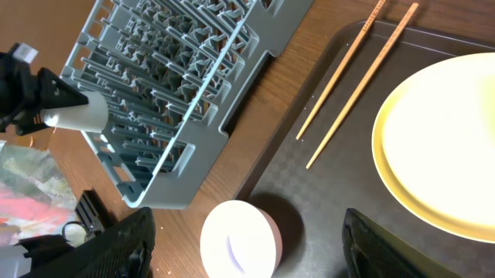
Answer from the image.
How far apart sideways are the gripper tips and the black tray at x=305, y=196, and in what direction? Roughly 3.1 in right.
Left or right of the gripper: the yellow plate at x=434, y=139? The yellow plate? right.
What's the remaining forward stroke to the black tray? Approximately 8.1 in.
